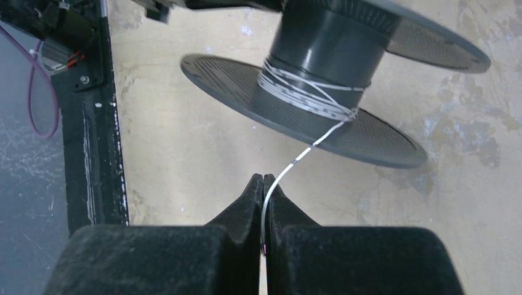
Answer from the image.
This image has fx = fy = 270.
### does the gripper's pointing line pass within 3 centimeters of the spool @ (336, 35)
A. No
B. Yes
A

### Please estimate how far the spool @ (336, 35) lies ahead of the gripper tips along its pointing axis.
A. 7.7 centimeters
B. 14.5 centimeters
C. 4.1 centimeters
A

